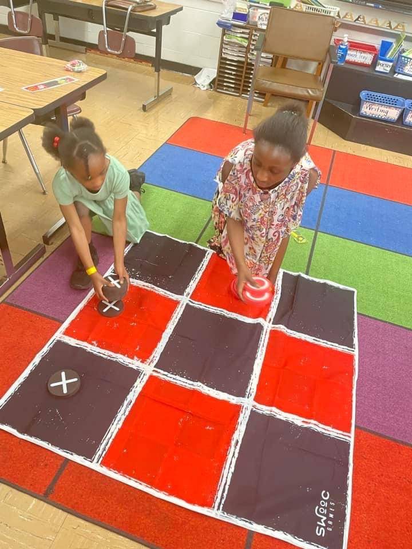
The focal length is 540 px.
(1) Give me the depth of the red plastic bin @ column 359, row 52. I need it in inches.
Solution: around 145.1 inches
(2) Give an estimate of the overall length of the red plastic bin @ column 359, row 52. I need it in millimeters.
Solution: around 297 millimeters
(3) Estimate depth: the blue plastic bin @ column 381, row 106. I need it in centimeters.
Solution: around 353.6 centimeters
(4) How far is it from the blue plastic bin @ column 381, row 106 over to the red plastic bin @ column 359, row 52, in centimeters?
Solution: around 44.7 centimeters
